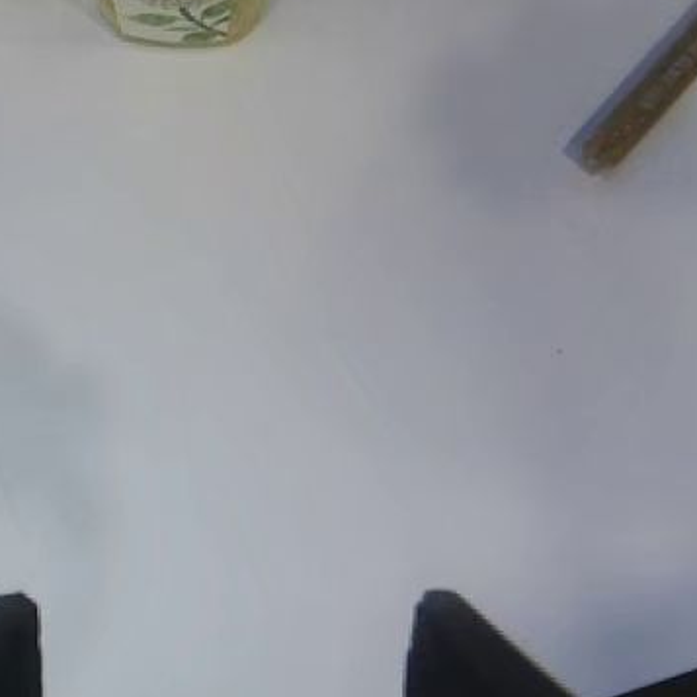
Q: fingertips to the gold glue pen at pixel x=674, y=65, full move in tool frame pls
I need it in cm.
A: 15.8 cm right, 6.2 cm up, 25.6 cm forward.
